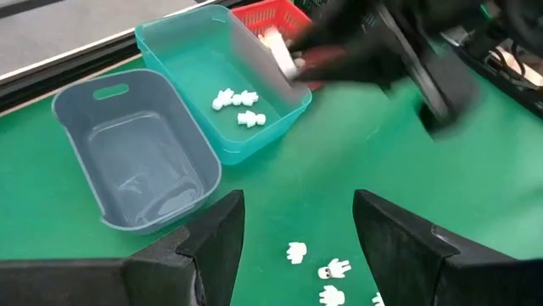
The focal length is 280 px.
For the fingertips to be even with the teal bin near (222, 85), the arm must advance 29 cm.
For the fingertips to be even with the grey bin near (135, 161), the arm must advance 17 cm.
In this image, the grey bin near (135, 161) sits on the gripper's left.
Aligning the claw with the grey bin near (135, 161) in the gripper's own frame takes 16 cm to the left and 5 cm down.
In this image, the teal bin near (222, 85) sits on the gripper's left.
